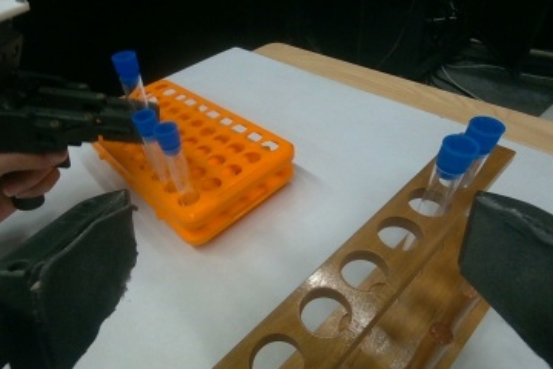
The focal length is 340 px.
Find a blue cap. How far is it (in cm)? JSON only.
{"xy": [486, 129], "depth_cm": 16.7}
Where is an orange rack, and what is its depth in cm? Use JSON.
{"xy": [238, 157], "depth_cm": 29.8}
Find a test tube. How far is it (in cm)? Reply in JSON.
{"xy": [166, 131], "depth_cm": 22.5}
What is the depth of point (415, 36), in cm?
140.0
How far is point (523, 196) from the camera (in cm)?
29.0
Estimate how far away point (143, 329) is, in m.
0.241
